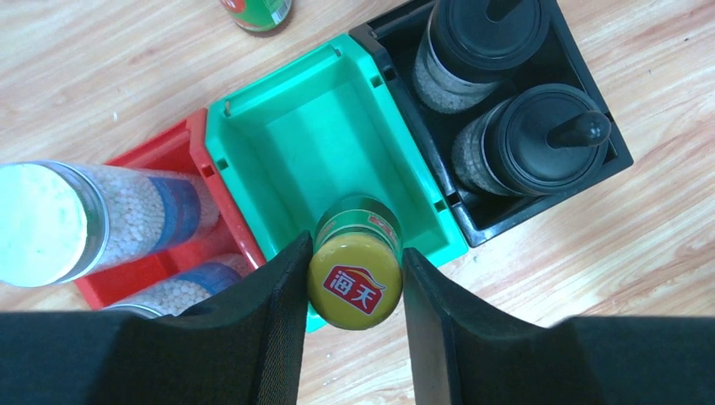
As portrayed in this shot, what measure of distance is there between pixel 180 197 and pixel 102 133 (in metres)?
0.13

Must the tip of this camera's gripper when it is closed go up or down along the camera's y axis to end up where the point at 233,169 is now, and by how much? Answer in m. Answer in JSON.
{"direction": "up", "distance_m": 0.042}

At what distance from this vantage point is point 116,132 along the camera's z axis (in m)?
0.31

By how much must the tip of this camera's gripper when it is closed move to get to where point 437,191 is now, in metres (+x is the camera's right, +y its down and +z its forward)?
(0.048, -0.028, 0.084)

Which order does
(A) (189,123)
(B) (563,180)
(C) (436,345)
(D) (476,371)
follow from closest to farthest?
(D) (476,371), (C) (436,345), (B) (563,180), (A) (189,123)

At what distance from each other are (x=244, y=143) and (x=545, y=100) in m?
0.21

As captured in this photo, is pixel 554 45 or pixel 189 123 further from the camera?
pixel 189 123

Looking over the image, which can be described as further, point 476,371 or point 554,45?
point 554,45

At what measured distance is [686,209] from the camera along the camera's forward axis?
31.3 cm

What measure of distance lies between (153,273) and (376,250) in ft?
0.84

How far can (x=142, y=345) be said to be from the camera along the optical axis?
0.113 feet

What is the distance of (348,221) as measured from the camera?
137mm

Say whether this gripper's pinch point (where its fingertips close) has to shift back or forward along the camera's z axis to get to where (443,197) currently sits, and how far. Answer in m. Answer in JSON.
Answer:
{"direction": "forward", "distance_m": 0.086}

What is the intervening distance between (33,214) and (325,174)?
19.2 cm

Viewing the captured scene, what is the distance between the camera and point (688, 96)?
1.013ft

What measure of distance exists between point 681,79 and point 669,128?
0.04 m

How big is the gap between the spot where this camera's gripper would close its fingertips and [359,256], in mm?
31

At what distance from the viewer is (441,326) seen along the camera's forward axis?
0.260 ft

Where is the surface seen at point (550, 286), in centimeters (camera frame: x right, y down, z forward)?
(16.3, 7.0, 31.6)

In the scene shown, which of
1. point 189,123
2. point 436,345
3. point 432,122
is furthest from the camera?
point 432,122

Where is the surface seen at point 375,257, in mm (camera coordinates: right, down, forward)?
(4, 17, 119)

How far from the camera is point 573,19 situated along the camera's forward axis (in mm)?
306

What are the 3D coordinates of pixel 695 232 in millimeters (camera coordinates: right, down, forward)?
(289, 23, 314)

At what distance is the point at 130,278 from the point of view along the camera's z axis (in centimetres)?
27.3

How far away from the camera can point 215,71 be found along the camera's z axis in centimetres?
30.7

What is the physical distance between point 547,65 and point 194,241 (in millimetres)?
306

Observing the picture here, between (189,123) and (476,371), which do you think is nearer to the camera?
(476,371)
